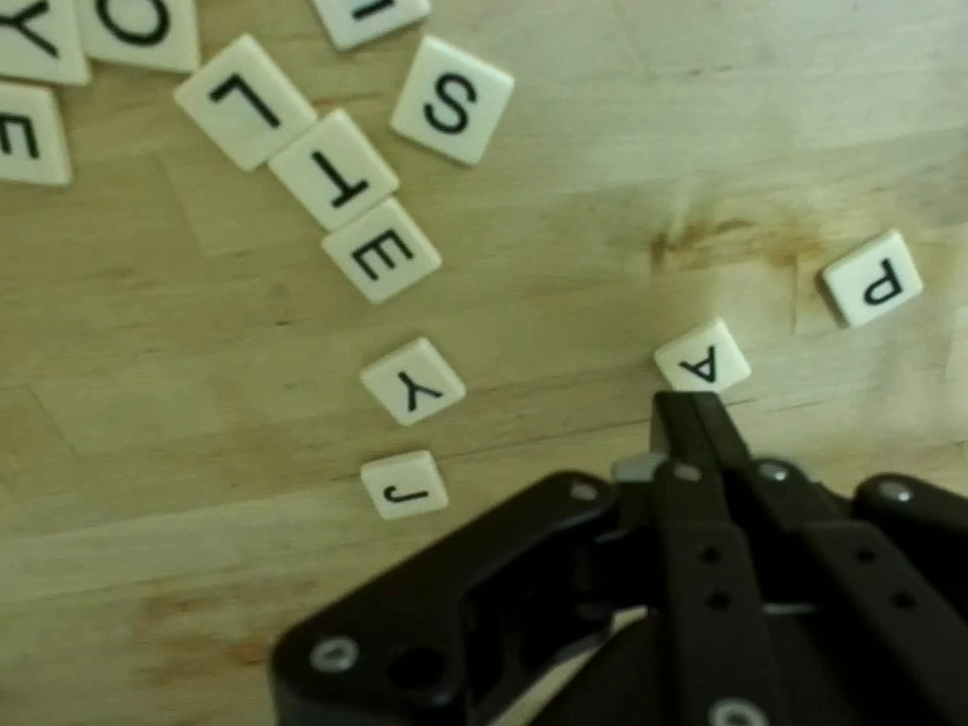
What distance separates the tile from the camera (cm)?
18.5 cm
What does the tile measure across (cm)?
2.0 cm
